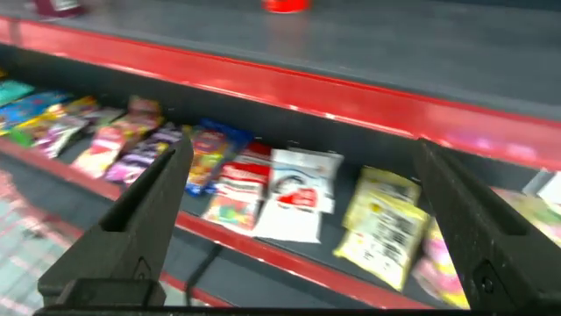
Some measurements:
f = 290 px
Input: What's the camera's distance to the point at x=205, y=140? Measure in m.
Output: 0.785
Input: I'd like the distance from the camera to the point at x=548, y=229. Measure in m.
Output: 0.420
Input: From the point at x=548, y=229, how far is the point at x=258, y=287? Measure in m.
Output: 0.750
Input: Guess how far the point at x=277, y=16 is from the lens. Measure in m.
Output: 0.416
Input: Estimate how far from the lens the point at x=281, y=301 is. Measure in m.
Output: 0.890
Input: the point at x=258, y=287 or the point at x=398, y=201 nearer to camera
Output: point at x=398, y=201
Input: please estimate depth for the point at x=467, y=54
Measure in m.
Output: 0.315
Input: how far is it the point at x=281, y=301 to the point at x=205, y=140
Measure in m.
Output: 0.544
